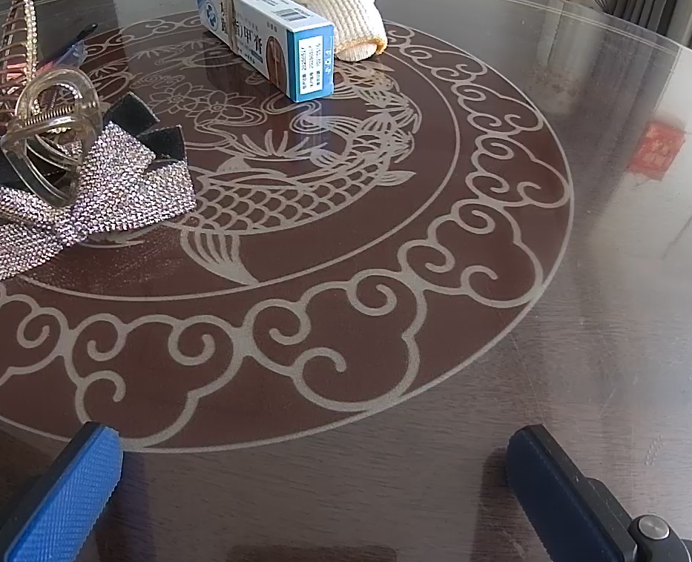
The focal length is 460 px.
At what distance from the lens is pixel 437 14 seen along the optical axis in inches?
12.59

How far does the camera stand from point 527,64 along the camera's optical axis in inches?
10.73

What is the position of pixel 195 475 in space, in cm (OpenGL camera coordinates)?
(-3.8, -5.0, -10.5)

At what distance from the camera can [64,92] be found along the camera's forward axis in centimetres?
12.9

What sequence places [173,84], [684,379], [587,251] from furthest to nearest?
[173,84]
[587,251]
[684,379]

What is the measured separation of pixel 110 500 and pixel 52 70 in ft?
0.476

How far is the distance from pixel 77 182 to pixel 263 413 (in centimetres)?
9.7

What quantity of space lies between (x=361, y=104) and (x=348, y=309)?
12.2cm

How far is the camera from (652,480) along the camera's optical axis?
10.8cm

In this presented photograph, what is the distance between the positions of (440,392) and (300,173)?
102 mm

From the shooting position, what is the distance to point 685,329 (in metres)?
0.144

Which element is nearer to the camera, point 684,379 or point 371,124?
point 684,379

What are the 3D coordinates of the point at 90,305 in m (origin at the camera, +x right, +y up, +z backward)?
(-0.084, -0.008, -0.134)

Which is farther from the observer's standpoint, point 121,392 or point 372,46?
point 372,46

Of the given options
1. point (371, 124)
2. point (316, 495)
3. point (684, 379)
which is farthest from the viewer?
point (371, 124)

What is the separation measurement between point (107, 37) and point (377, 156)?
0.255m

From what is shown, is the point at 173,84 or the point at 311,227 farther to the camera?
the point at 173,84

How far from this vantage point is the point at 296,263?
5.89 inches

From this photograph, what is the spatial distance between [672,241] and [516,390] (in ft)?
0.408

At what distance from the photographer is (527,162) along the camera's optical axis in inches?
7.69

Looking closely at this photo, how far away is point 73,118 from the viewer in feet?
0.411

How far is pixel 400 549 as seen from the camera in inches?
3.84

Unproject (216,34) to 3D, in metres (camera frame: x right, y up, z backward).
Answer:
(-0.085, 0.170, -0.271)
